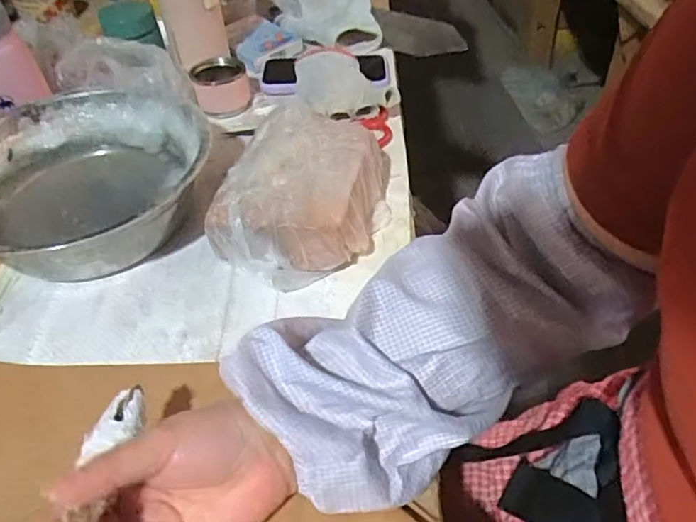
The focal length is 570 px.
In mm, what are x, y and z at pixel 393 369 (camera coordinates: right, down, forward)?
(24, 58, 305)

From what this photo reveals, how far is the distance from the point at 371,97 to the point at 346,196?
20.3 centimetres

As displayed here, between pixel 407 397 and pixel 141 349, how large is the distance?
22.2 centimetres

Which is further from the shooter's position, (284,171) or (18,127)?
(18,127)

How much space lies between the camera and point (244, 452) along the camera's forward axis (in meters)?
0.295

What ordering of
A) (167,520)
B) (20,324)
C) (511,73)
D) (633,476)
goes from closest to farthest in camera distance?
(633,476)
(167,520)
(20,324)
(511,73)

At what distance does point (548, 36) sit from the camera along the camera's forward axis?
2.055 m

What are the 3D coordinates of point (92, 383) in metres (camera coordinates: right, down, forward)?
(-0.182, 0.087, 0.400)

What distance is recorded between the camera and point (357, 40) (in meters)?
0.729

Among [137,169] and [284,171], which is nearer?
[284,171]

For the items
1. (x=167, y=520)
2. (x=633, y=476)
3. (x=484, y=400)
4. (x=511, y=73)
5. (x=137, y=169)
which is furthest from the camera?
(x=511, y=73)

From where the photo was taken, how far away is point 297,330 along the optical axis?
0.348 meters

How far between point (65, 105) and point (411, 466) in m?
0.481

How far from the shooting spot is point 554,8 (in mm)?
2038

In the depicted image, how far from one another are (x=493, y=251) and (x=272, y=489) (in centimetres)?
17.6

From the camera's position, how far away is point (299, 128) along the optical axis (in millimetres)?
515

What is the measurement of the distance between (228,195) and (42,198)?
0.191 meters

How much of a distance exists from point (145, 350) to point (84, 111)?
0.284 metres

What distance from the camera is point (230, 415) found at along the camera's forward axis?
0.303 m

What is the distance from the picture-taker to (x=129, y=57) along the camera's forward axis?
24.24 inches

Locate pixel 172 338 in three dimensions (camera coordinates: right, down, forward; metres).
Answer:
(-0.133, 0.059, 0.426)

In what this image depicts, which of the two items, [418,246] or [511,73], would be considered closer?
[418,246]

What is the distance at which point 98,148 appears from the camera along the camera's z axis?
56.4 centimetres
